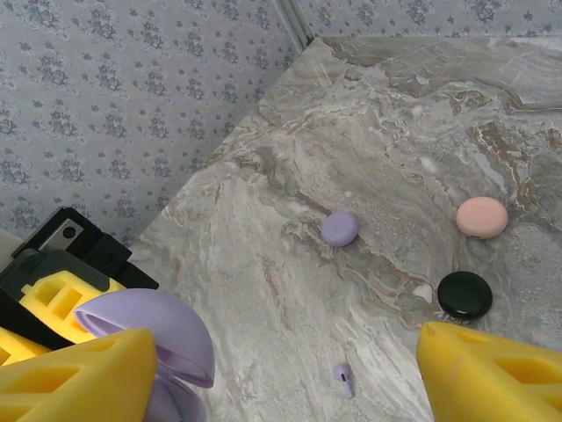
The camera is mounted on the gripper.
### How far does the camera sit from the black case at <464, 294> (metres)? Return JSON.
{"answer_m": 0.333}

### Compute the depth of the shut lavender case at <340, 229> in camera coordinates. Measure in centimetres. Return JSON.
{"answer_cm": 44.8}

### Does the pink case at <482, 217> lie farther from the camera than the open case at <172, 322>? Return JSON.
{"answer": true}

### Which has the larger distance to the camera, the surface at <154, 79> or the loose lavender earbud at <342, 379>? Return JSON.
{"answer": "surface at <154, 79>"}

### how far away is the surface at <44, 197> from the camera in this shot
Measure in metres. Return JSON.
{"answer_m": 0.622}

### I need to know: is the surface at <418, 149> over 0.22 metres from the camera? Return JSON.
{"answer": true}

